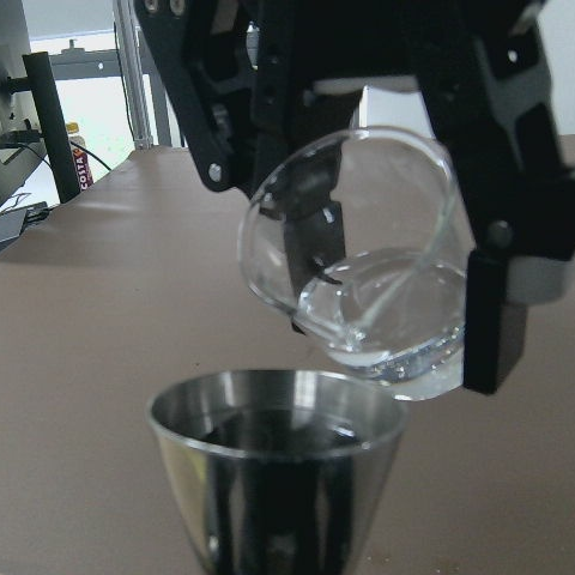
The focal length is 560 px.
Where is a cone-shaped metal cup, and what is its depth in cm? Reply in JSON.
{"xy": [279, 455], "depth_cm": 8.4}
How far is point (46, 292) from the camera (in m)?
0.644
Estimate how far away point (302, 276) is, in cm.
13.2
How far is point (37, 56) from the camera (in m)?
0.875
